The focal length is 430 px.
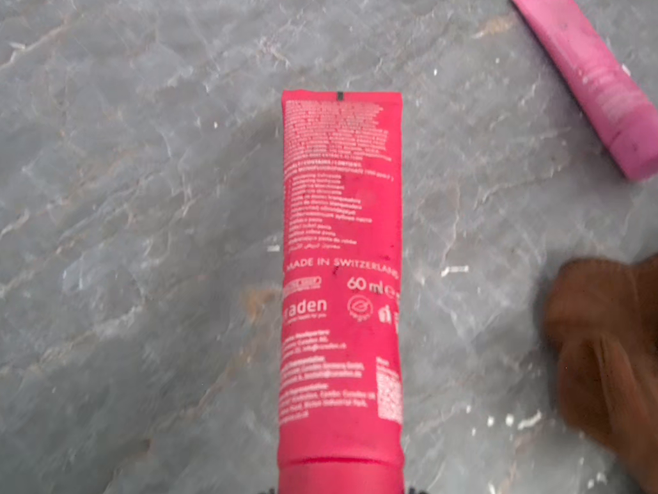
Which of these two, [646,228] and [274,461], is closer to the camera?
[274,461]

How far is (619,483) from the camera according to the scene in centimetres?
18.8

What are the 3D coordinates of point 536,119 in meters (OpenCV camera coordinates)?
(0.129, -0.073, 0.267)

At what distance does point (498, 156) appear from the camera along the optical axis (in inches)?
9.88

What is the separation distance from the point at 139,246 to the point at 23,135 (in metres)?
0.078

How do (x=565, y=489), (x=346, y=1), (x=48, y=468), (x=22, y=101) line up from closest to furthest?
(x=48, y=468)
(x=565, y=489)
(x=22, y=101)
(x=346, y=1)

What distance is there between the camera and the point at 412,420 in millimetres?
185

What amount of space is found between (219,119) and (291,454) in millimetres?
184

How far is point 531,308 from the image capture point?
21.6cm

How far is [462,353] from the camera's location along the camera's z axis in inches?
7.90

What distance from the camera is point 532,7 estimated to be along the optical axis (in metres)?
0.298

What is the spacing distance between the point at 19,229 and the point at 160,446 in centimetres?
10.9

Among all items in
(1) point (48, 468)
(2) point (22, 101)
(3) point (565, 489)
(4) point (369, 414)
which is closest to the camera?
(4) point (369, 414)

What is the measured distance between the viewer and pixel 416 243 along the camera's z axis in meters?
0.220

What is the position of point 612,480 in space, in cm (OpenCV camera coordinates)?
(13.0, 10.0, 18.8)

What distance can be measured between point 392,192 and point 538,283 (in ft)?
0.473

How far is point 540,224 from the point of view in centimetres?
23.6

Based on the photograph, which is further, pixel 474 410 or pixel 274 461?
pixel 474 410

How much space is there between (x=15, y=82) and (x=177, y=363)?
157 mm

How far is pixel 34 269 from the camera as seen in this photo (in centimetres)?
18.6

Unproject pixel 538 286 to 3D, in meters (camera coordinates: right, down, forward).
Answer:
(0.109, 0.020, 0.221)

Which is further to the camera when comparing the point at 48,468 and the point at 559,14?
the point at 559,14

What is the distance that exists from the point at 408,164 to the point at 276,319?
10.9 cm
